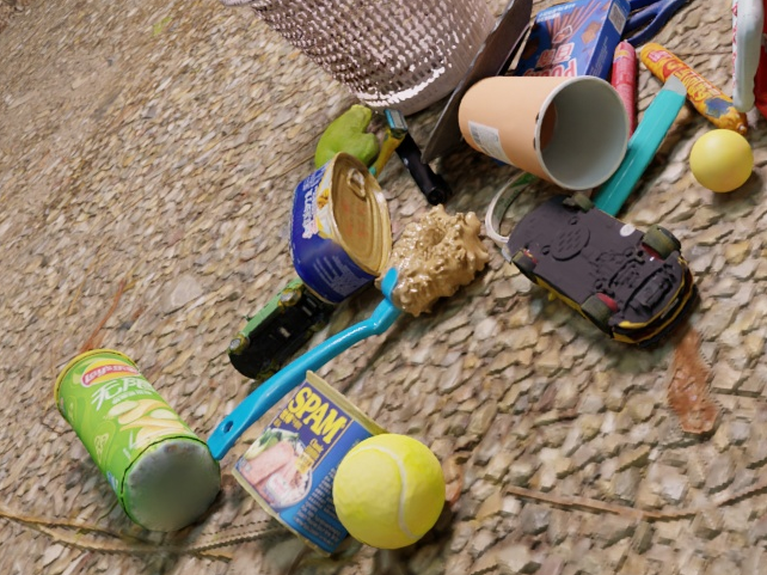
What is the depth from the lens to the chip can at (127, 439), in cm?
85.0
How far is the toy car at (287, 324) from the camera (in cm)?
86.7
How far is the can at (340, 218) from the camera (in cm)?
89.1
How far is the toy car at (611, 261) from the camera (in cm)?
70.0
